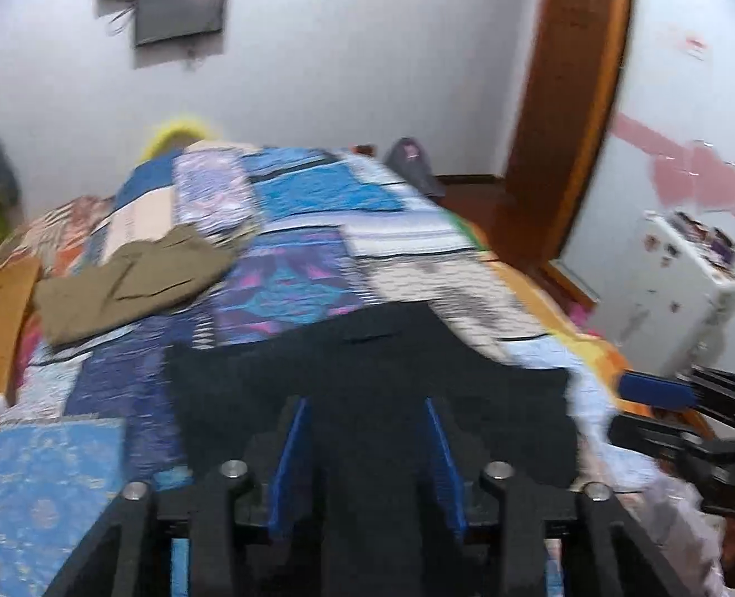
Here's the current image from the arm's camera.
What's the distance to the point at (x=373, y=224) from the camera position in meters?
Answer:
0.570m
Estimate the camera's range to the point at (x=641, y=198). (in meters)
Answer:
0.968m
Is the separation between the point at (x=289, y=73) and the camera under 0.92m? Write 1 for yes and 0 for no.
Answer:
0
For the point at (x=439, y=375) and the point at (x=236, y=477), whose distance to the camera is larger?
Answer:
the point at (x=439, y=375)
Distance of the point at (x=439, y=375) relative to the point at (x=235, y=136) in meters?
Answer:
1.643m
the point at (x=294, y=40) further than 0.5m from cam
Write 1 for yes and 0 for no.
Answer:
1
